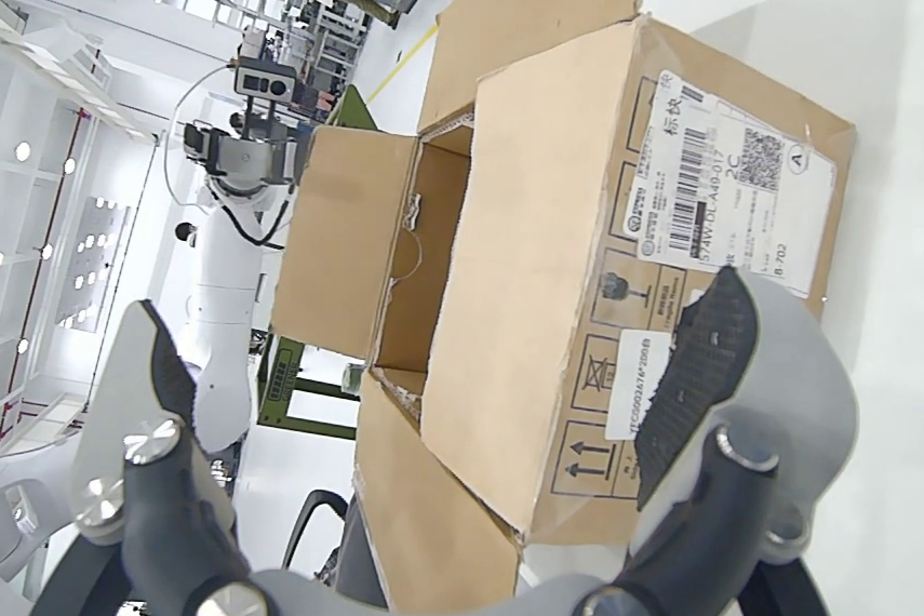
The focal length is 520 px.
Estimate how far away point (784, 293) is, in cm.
8.8
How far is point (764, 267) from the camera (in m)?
0.248
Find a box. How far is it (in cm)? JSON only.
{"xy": [489, 255], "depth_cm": 28.8}
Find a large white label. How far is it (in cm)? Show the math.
Position in the image: (724, 187)
Endpoints: (712, 271), (751, 115)
Size in pixels = √((751 - 712)² + (271 - 115)²) = 161 px
Real size ≈ 7.7 cm
Distance = focal length · real size / size in pixels = 520 · 7.7 / 161 = 24.9 cm
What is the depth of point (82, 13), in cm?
534.4
